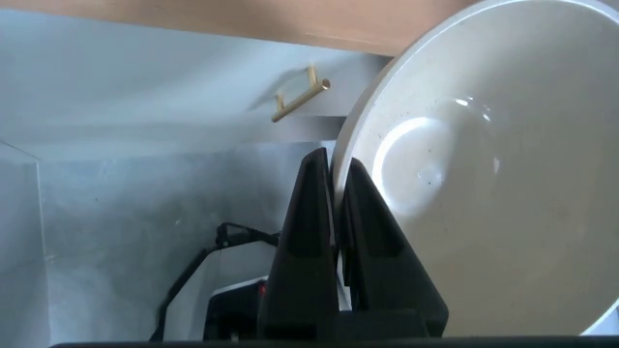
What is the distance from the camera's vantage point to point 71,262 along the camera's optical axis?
0.77 metres

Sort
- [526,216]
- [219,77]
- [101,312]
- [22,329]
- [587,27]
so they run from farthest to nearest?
[101,312], [22,329], [219,77], [526,216], [587,27]

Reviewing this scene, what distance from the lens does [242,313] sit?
727 mm

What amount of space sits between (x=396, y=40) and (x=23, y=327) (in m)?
0.82

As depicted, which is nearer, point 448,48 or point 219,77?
point 448,48

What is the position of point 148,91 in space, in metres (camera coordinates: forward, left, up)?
(0.285, 0.145, 0.078)

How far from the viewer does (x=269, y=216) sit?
1.01m

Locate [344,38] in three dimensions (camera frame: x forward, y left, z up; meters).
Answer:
(0.216, -0.025, 0.096)

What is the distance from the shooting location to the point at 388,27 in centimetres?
23.7

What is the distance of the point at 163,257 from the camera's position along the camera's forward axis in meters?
0.87

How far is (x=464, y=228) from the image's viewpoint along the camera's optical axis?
161 mm

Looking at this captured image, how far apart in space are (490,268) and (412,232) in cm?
4.1

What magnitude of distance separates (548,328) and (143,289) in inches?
36.94

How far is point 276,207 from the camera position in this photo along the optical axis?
1017mm

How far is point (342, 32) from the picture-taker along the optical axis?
216 millimetres

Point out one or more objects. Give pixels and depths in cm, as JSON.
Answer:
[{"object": "deep cream bowl", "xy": [485, 164], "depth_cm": 15.9}]

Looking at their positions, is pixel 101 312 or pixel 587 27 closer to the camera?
pixel 587 27

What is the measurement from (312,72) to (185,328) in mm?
618
